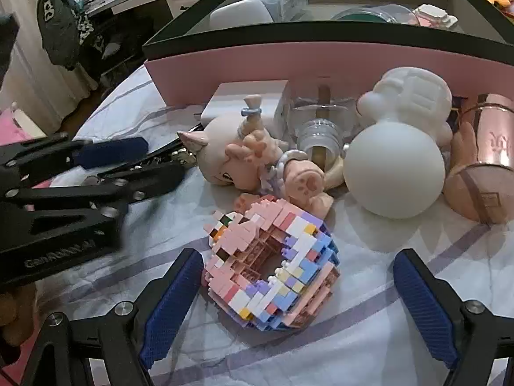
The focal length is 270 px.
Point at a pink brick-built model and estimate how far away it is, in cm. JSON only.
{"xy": [274, 227], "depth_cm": 10.3}
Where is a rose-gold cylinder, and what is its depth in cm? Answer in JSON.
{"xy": [489, 179], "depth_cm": 9.3}
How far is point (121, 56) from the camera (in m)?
1.371
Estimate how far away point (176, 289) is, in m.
0.084
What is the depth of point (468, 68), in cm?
12.6
